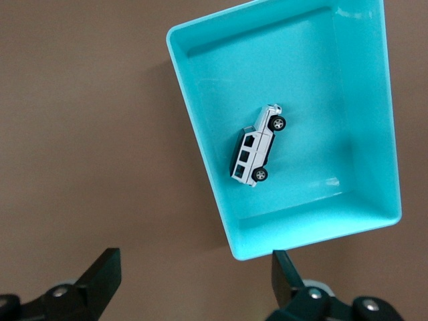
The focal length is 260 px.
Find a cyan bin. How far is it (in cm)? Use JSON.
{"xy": [314, 230], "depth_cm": 39.5}
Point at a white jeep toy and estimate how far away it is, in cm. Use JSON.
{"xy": [257, 149], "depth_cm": 38.2}
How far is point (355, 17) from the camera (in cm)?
32.7
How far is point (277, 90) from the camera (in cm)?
40.2
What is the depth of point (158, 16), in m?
0.372
